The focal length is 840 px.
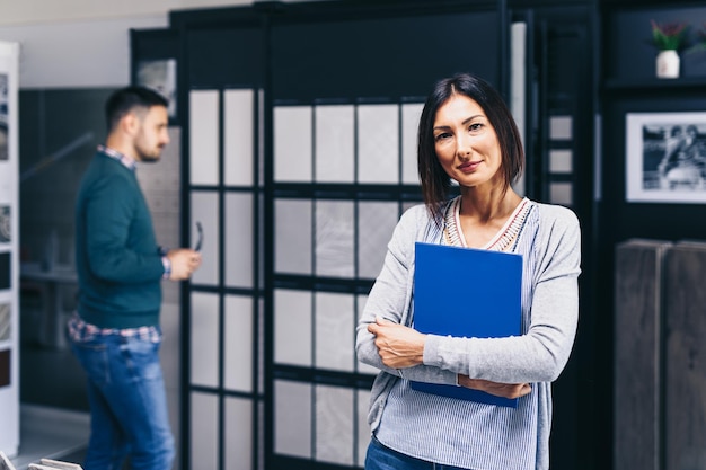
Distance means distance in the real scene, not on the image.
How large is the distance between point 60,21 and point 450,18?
215 cm

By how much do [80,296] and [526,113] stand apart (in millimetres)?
1739

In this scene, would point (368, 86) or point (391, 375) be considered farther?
point (368, 86)

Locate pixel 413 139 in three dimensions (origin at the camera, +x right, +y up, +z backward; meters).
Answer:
(0.21, 0.34, -2.97)

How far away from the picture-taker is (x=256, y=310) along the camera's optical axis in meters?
3.32

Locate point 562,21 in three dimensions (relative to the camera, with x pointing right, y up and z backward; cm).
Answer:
(77, 78, -306)

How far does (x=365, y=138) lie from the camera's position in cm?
306

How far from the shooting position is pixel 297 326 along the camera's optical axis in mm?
3234

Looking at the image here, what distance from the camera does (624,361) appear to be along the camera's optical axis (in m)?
3.02

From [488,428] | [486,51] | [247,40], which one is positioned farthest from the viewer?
[247,40]

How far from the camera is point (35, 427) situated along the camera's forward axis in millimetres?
4336

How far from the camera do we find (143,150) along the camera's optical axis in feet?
10.2

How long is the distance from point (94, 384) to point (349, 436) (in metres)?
0.97

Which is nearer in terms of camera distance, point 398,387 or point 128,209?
point 398,387

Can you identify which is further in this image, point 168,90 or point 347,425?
point 168,90

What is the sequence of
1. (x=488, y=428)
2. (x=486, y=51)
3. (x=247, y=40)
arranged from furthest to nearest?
(x=247, y=40)
(x=486, y=51)
(x=488, y=428)

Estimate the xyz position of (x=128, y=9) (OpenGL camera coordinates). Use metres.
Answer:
(-1.04, 1.05, -3.87)

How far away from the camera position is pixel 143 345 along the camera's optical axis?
2984mm

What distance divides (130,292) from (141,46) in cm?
140

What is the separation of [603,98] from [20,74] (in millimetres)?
2870

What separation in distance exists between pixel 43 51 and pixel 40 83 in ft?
0.54

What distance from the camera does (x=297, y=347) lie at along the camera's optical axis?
324 cm

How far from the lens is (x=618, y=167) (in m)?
3.25
